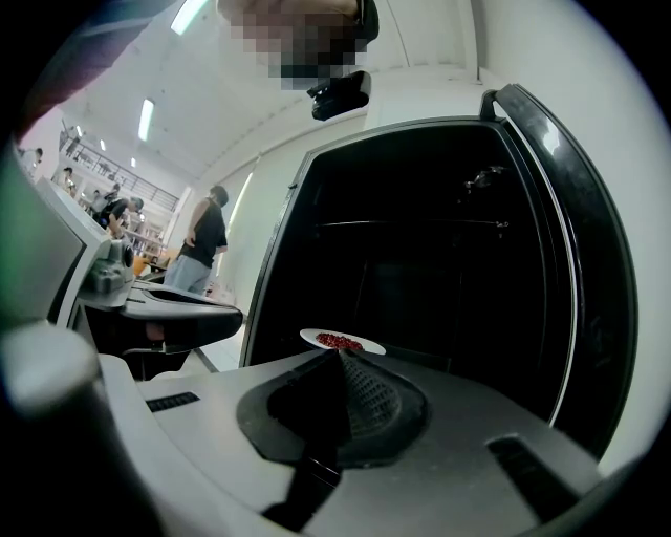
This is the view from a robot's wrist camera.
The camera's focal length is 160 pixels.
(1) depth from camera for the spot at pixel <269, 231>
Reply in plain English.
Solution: The camera sees the spot at pixel <269, 231> at a depth of 49.1 inches.
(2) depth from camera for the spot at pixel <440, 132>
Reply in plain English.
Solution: The camera sees the spot at pixel <440, 132> at a depth of 7.2 inches.
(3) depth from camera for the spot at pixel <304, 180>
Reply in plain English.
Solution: The camera sees the spot at pixel <304, 180> at a depth of 11.5 inches.
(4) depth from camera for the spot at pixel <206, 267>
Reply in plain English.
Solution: The camera sees the spot at pixel <206, 267> at a depth of 37.3 inches.
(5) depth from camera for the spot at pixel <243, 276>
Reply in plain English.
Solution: The camera sees the spot at pixel <243, 276> at a depth of 50.1 inches.
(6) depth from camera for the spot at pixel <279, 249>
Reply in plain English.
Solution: The camera sees the spot at pixel <279, 249> at a depth of 10.4 inches.
